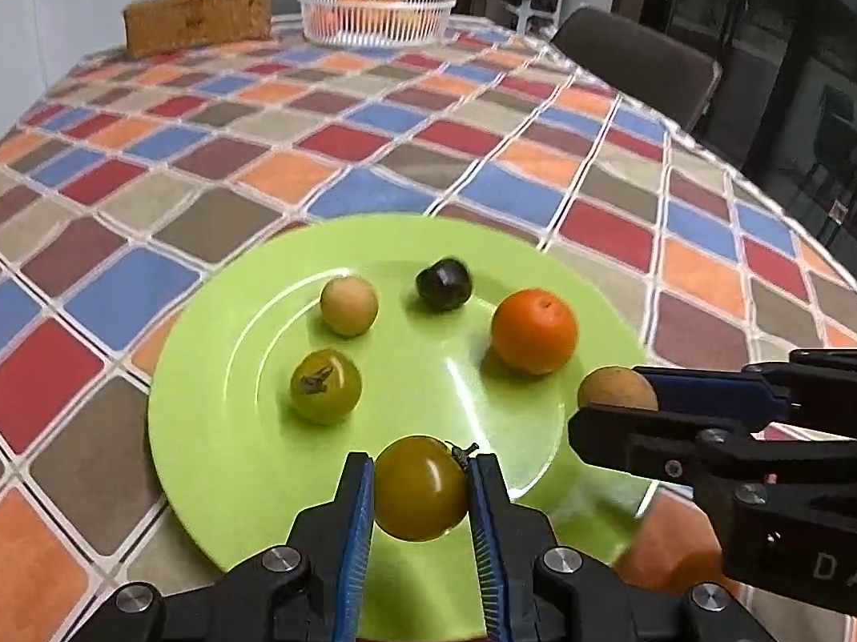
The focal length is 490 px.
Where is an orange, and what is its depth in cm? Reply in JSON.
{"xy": [535, 324], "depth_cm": 20.6}
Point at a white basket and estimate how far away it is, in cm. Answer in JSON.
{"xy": [348, 18], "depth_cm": 64.7}
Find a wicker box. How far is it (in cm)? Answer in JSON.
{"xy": [227, 14], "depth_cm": 63.0}
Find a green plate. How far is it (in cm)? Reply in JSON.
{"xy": [236, 462], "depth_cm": 17.2}
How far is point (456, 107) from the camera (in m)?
0.476
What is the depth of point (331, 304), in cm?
21.7
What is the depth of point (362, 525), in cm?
9.8
